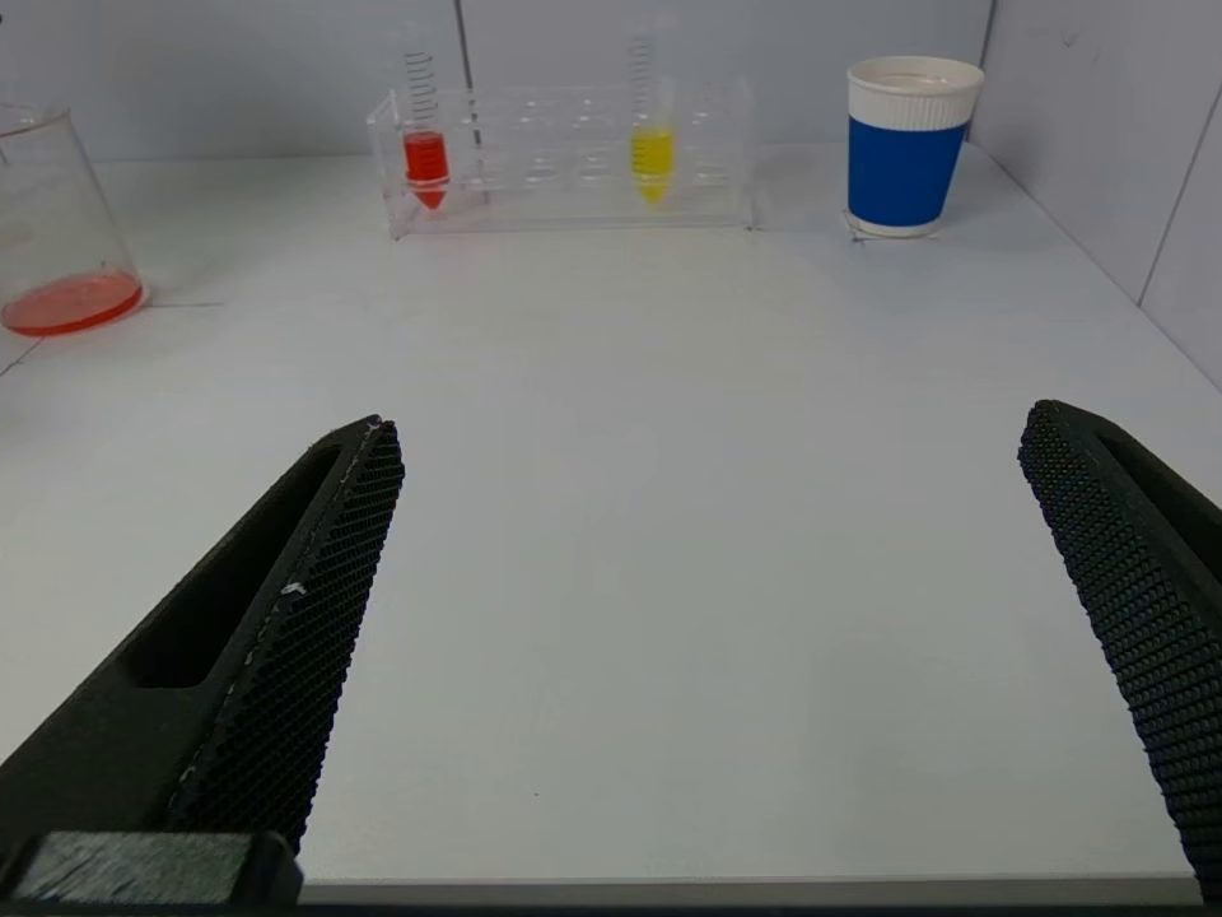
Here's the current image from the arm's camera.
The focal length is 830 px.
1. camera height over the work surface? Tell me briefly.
The camera is at 217mm.
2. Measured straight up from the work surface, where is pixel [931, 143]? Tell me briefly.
Its height is 63mm.
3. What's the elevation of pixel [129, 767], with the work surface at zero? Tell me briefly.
It's 156mm up.
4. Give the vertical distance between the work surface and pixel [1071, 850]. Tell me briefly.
Its height is 0mm.
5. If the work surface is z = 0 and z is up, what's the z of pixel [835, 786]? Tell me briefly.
It's 0mm up.
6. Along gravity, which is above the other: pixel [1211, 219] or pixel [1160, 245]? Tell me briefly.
Pixel [1211, 219] is higher.
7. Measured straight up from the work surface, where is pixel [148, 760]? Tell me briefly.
Its height is 156mm.
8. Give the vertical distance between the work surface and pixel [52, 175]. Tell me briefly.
Its height is 83mm.
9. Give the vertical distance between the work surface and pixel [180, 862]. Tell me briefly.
It's 158mm up.
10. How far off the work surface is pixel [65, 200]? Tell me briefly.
It's 69mm up.
